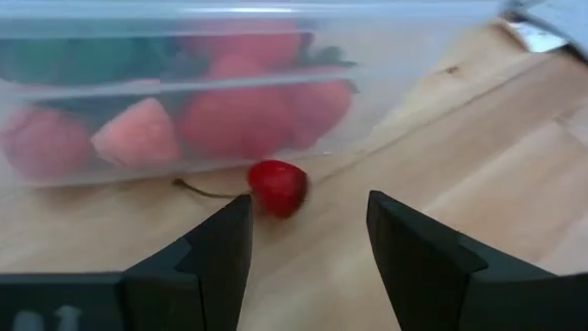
Q: What is the depth value of the small red cherry at (279, 188)? Roughly is fine.
A: Around 5 in.
